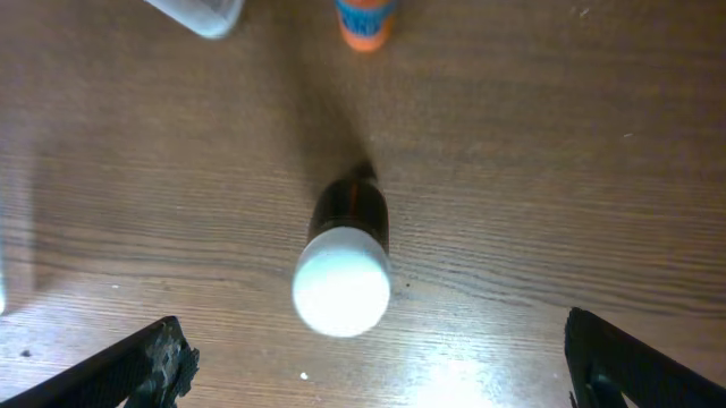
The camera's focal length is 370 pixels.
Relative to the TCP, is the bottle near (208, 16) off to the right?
No.

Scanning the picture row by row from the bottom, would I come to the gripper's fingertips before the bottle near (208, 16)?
Yes.

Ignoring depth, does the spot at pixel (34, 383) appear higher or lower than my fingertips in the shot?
Lower.

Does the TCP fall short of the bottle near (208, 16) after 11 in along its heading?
No.

